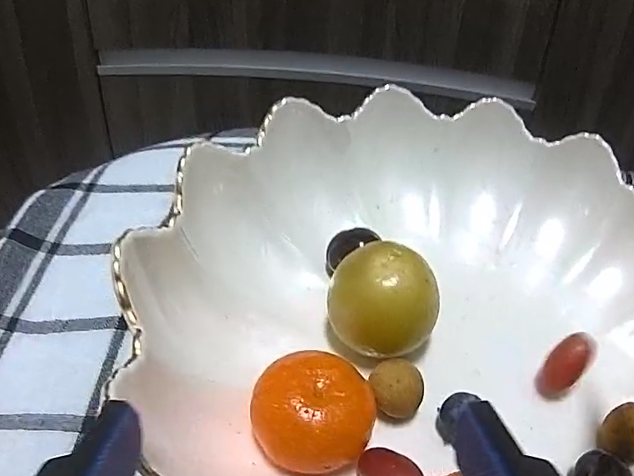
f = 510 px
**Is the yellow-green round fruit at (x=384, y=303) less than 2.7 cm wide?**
No.

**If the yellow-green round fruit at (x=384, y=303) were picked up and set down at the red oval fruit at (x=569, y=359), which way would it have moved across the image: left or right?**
Right.

